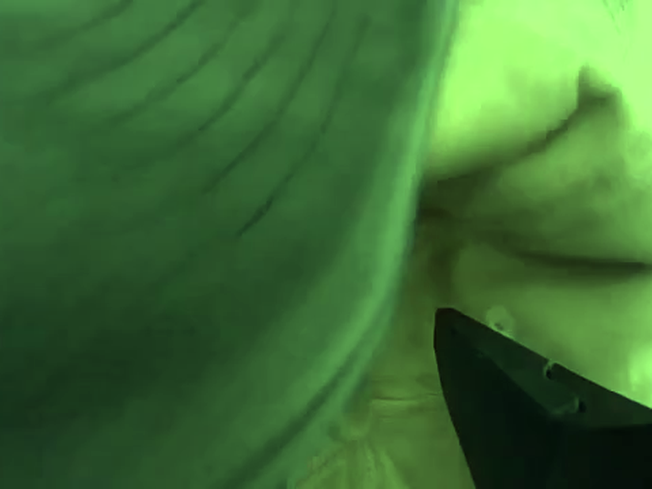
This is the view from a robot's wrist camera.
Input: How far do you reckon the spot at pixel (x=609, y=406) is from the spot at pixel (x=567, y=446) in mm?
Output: 10 mm
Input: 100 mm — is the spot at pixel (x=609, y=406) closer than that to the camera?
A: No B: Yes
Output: B
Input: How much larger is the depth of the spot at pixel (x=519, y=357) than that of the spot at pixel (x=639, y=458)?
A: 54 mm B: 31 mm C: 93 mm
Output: B
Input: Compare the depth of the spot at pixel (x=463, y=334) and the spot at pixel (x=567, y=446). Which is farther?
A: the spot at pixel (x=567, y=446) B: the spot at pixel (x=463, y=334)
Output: B
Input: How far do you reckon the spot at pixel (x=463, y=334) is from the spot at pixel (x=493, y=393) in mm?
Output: 15 mm
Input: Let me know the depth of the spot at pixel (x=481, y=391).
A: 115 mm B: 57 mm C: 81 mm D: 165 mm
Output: C
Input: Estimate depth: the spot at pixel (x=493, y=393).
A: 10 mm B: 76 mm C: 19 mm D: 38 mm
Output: B
